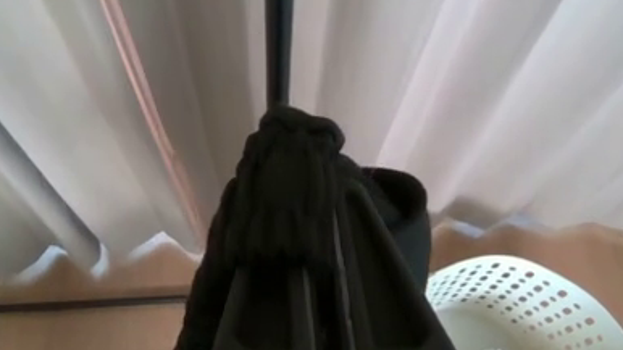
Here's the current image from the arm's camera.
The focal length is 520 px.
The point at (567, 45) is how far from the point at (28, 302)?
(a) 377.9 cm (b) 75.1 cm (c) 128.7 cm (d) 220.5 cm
c
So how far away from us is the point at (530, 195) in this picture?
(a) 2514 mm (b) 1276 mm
b
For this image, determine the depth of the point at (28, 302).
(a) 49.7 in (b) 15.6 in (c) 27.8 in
a
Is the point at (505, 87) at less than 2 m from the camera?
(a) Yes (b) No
a
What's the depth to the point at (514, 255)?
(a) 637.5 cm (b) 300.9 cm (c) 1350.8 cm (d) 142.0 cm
d
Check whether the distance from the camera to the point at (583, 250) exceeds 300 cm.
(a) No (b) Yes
a
